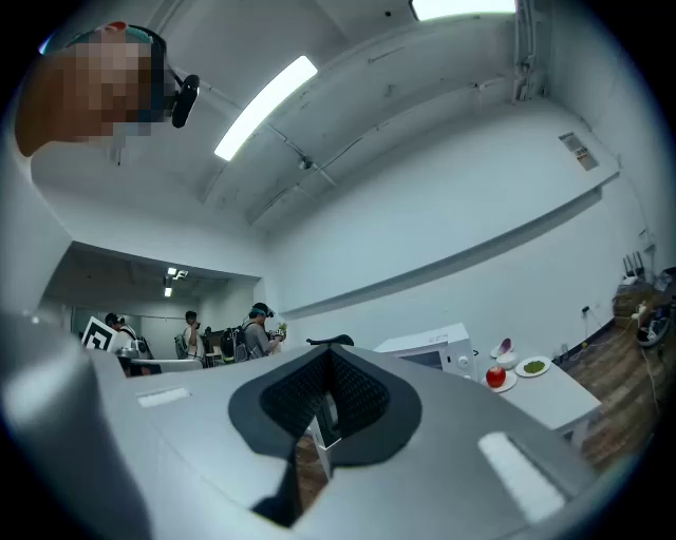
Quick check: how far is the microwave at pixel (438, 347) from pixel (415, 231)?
around 1.29 metres

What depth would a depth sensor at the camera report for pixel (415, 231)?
around 1.52 metres

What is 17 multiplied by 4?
17 multiplied by 4 is 68.

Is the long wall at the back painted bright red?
No, it's white.

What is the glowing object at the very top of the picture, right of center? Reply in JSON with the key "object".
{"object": "ceiling light"}

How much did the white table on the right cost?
The photo can't show what the table cost.

